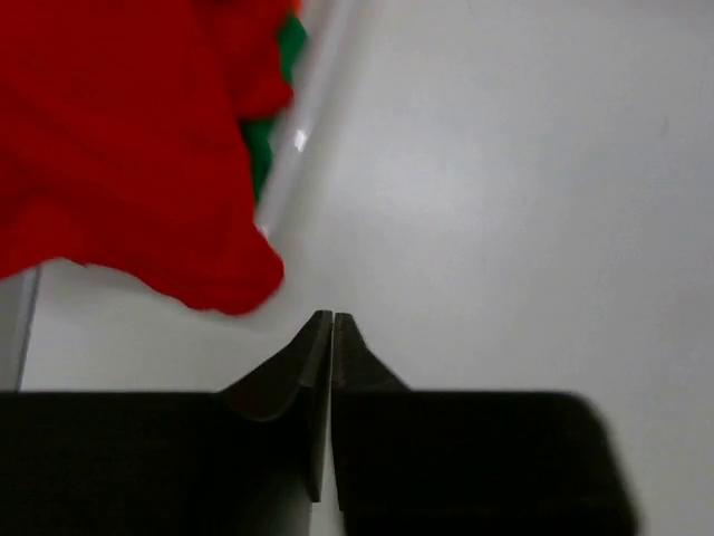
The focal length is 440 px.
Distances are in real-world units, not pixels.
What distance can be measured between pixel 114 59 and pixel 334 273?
8.44 inches

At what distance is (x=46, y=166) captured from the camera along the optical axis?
0.239 meters

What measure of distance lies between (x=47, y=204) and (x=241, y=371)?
0.194m

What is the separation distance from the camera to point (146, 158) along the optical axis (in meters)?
0.252

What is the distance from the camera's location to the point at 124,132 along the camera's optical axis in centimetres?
25.1

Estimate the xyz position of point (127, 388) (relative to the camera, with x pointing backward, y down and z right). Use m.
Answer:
(-0.375, 0.100, -0.191)

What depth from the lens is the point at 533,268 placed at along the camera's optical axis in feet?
1.248

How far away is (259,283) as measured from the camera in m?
0.275

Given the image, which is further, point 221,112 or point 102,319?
point 102,319

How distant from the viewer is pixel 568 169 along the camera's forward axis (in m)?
0.378

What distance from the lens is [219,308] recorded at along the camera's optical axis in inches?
11.29

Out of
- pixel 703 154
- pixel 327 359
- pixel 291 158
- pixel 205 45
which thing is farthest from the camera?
pixel 703 154

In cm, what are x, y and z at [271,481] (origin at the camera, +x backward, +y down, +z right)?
(-5.7, 2.8, -1.0)

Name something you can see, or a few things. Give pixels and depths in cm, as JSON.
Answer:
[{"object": "green tee", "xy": [263, 144], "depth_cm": 32.5}]

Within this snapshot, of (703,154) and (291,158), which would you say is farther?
(703,154)

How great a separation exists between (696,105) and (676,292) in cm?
16.4

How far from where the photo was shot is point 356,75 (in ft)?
1.207

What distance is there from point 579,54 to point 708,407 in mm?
333
